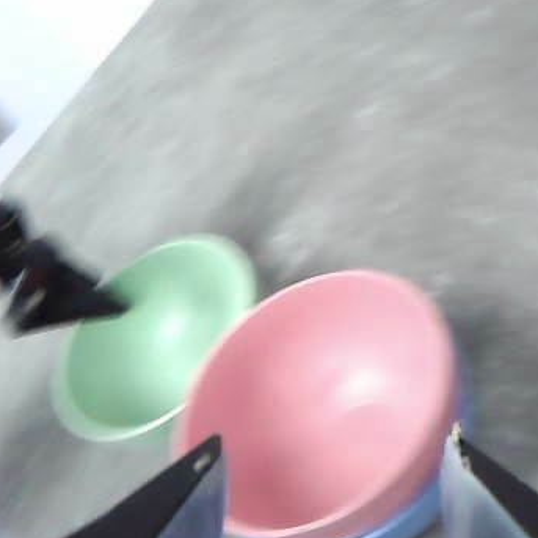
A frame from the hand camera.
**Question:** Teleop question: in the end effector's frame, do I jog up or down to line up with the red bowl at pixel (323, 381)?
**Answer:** Shift down.

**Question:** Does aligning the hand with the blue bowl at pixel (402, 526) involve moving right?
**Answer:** yes

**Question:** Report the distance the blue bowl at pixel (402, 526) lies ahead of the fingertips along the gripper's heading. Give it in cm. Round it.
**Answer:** About 14 centimeters, forward only.

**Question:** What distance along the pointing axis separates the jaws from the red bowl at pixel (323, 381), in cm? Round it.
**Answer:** Something like 26 centimeters.

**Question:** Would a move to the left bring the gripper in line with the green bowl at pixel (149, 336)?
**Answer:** yes

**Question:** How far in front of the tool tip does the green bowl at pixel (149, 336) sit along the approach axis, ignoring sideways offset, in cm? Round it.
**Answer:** I'd say 37 centimeters.

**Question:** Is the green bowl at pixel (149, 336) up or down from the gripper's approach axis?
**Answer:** It's down in the gripper's frame.

